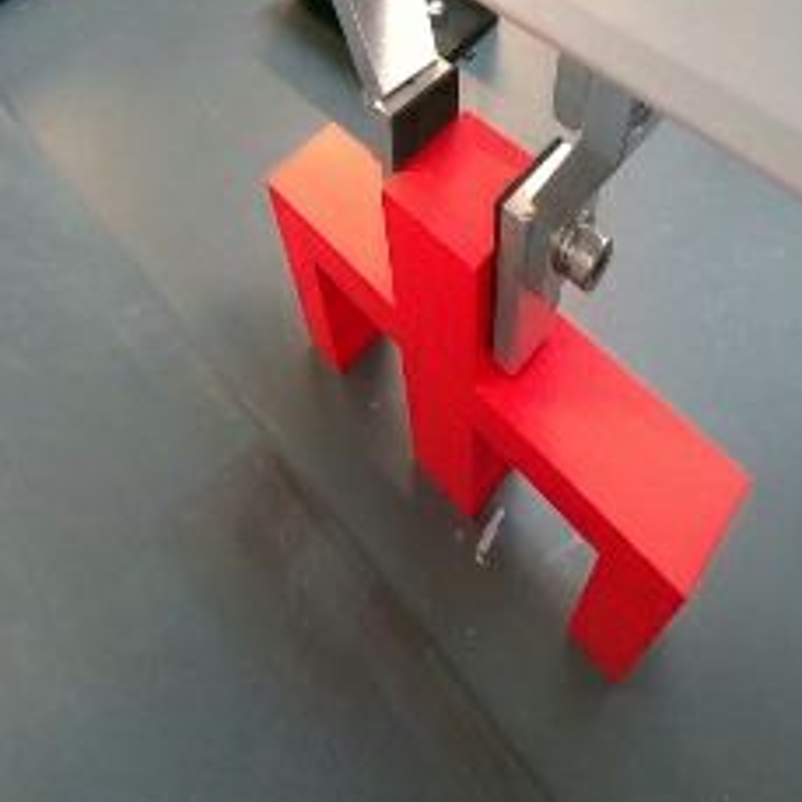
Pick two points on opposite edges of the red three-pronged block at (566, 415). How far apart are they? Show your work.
True size ≈ 16.6 cm
Edge pixels: (319, 137), (703, 569)
Apparent size = √((703 - 319)² + (569 - 137)²) = 578 px
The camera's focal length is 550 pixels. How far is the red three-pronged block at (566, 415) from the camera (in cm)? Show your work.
Distance = focal length × true size / apparent size = 550 × 16.6 / 578 = 15.8 cm
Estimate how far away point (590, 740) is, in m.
0.170
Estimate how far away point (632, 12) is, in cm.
6.7
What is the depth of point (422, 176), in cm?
14.0
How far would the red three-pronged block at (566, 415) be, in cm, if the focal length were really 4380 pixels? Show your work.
Distance = focal length × true size / apparent size = 4380 × 16.6 / 578 = 125.8 cm
